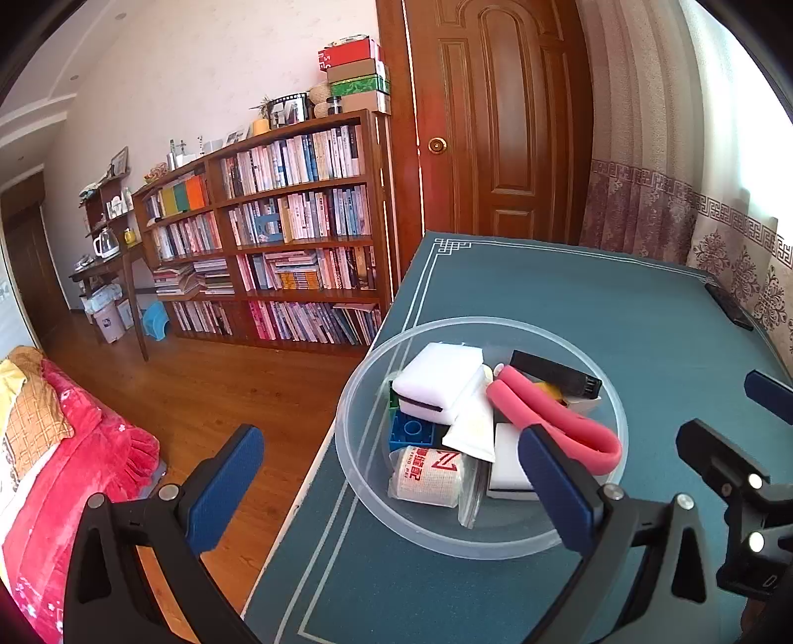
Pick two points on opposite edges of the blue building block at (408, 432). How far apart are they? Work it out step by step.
Actual size ≈ 3.2 cm
Endpoints: (391, 430), (434, 437)
Size in the image = √((434 − 391)² + (437 − 430)²) = 44 px
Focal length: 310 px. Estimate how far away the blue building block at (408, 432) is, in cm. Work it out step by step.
Distance = focal length × actual size ÷ size in the image = 310 × 3.2 ÷ 44 = 22.5 cm
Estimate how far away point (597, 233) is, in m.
0.763
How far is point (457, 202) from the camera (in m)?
1.144
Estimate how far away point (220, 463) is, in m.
0.077
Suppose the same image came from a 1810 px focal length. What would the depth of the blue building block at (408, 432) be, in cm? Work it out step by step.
Distance = focal length × actual size ÷ size in the image = 1810 × 3.2 ÷ 44 = 131.6 cm
